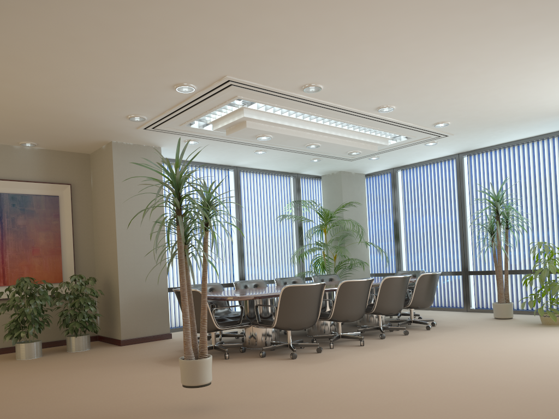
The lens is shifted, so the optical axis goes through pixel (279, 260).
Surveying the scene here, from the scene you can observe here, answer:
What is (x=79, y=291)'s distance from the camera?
264 inches

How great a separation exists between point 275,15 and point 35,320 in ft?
16.5

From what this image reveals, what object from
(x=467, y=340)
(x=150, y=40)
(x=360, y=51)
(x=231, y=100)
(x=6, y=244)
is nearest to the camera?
(x=150, y=40)

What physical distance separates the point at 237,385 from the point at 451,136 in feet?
18.5

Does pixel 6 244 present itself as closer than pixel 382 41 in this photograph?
No

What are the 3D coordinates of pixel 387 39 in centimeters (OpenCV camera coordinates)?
(96, -197, 429)

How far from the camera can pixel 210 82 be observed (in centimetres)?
509

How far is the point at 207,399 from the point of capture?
3986mm

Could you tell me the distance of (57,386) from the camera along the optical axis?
4.71 metres

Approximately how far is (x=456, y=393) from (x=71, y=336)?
17.7 feet

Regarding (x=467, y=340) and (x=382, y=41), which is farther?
(x=467, y=340)

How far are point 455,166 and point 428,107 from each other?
3399 millimetres

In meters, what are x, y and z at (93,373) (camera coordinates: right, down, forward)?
(-2.03, 1.23, 5.25)

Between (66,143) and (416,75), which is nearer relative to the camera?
(416,75)

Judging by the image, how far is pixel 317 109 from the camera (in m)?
6.17

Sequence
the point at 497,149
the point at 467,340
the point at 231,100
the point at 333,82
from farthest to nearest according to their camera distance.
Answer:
the point at 497,149 → the point at 467,340 → the point at 231,100 → the point at 333,82

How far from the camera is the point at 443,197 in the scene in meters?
9.66

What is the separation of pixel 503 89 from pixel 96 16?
15.0 feet

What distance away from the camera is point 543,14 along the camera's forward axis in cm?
398

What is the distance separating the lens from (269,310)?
249 inches

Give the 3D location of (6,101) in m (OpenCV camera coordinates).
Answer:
(-3.02, -1.76, 5.32)

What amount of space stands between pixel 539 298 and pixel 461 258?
7.33 feet

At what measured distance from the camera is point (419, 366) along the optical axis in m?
4.77
